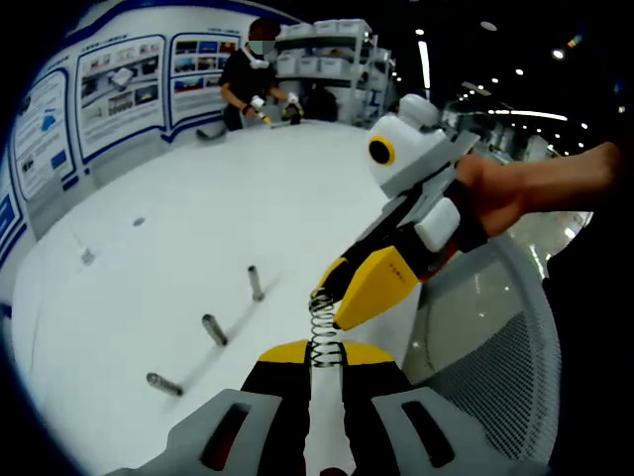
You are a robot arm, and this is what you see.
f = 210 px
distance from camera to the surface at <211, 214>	41 cm
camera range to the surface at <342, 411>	17 cm
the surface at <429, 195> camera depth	13 cm
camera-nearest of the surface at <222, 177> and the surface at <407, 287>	The surface at <407, 287>
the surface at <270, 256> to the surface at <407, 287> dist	26 cm
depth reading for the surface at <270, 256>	34 cm
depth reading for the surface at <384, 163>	16 cm
